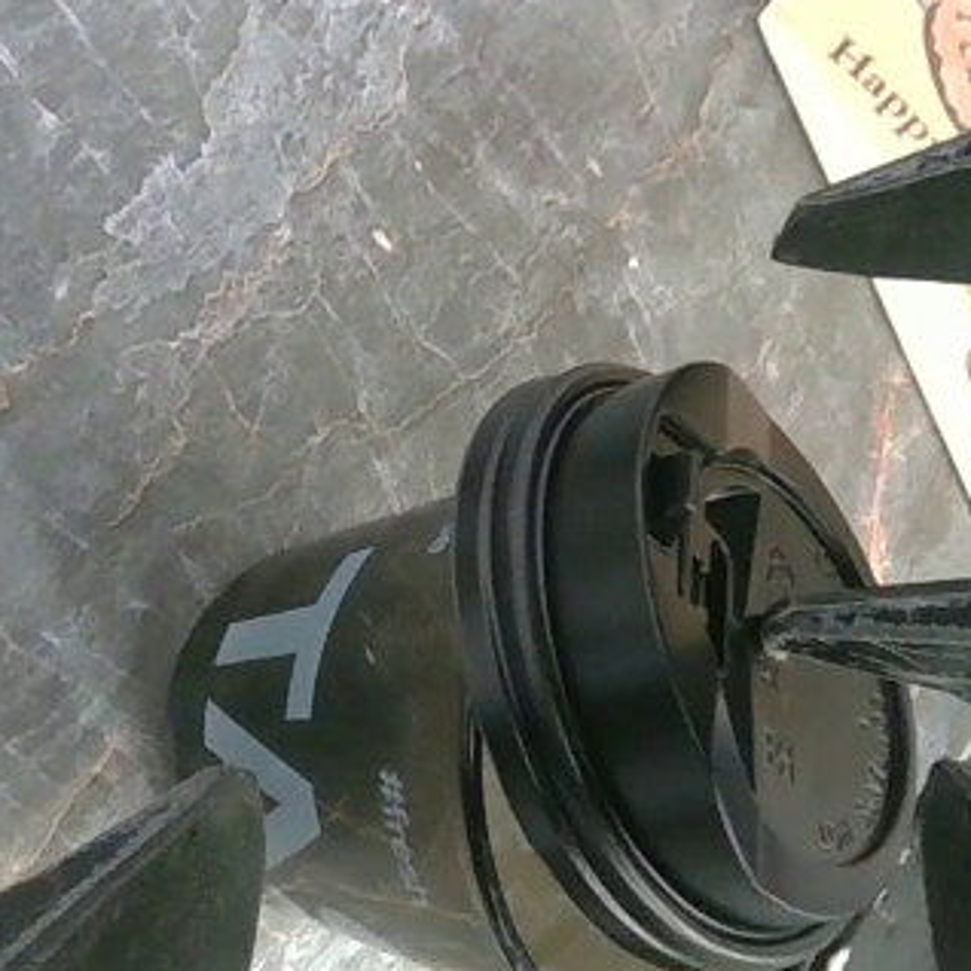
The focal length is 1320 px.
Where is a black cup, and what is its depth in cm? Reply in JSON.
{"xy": [587, 798], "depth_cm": 15.4}
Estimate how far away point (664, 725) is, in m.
0.151
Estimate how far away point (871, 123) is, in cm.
37.9
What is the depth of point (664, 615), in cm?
15.3
